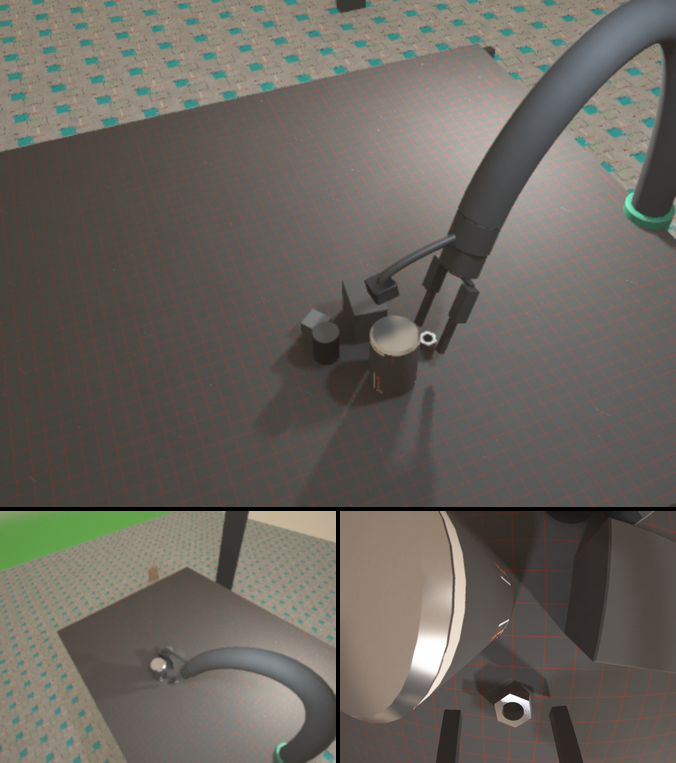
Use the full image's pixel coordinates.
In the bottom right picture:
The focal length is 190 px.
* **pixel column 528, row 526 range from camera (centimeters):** 13
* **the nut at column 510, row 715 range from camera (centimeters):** 15
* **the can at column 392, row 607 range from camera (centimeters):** 3
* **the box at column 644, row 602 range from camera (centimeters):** 6
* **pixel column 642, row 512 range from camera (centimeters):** 8
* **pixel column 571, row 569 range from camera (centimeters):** 13
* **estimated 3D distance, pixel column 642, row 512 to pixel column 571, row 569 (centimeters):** 7
